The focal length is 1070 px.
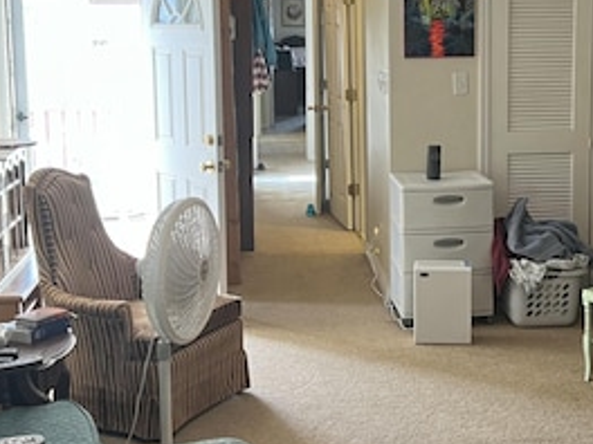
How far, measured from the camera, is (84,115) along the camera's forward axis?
7.82m

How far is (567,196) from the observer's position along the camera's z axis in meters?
5.91

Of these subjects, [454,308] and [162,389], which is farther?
[454,308]

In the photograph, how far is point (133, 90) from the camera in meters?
7.89

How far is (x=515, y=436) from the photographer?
4.13 meters

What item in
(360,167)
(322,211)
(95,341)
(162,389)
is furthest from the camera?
(322,211)

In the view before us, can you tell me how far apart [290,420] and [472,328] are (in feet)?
4.89

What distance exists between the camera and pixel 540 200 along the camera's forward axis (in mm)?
5911

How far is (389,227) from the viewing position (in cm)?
593

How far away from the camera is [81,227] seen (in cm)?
443

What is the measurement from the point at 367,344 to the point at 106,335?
5.17ft

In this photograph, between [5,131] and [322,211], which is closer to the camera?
[5,131]

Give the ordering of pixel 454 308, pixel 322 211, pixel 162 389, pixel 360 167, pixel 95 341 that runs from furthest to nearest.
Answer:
pixel 322 211 → pixel 360 167 → pixel 454 308 → pixel 95 341 → pixel 162 389

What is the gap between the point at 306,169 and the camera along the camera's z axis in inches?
450

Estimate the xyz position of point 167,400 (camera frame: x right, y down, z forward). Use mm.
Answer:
(-414, 580, 3572)

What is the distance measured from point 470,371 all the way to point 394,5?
2021mm

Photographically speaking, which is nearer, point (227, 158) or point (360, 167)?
point (227, 158)

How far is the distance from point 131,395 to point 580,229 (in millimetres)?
2866

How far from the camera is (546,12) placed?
5719 millimetres

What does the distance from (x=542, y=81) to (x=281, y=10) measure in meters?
9.67

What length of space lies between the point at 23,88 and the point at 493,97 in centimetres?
258

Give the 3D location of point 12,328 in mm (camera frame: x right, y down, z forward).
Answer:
(-938, 353, 3706)

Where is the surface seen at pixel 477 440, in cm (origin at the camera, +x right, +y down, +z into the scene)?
(70, 84, 410)
